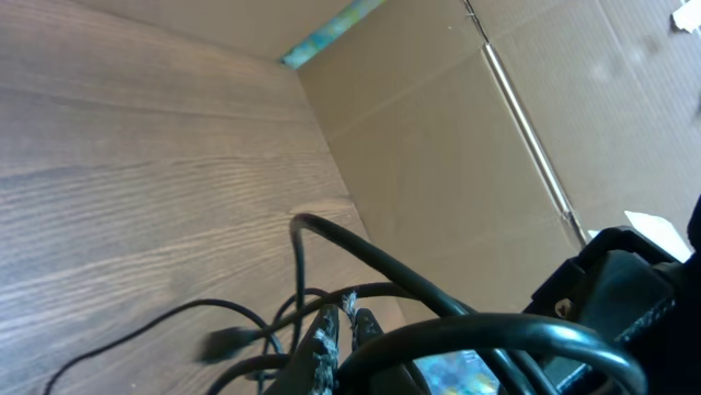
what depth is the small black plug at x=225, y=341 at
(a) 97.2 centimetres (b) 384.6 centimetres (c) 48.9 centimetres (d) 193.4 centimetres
(c) 48.9 centimetres

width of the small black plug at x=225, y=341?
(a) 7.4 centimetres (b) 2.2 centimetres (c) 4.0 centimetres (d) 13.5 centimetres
(c) 4.0 centimetres

